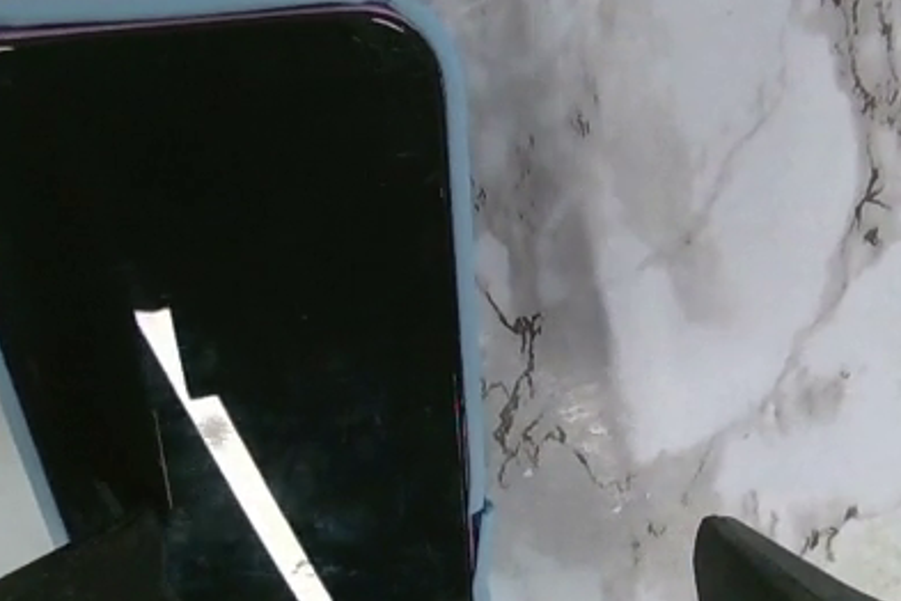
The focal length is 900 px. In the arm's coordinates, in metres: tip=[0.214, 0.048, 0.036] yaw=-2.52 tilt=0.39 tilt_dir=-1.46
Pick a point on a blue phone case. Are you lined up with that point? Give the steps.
Blue phone case: at (5, 12)
Going straight down, the gripper lands at: (416, 488)
Gap right in the image ≈ -0.051 m
Gap up in the image ≈ 0.078 m
Image right, in the arm's axes = (cos(yaw), sin(yaw)) = (cos(-2.52), sin(-2.52)) = (-0.813, -0.582)
Image up, in the arm's axes = (-sin(yaw), cos(yaw)) = (0.582, -0.813)
Move = gap right × image right + gap up × image up = -0.051 × (-0.813, -0.582) + 0.078 × (0.582, -0.813) = (0.087, -0.034) m
Target = tip + move = (0.214, 0.048) + (0.087, -0.034) = (0.301, 0.014) m
Length of the move = √(0.087² + (-0.034)²) = 0.093 m
Lined up (within 0.02 m)? 0.093 ≥ 0.02, so no
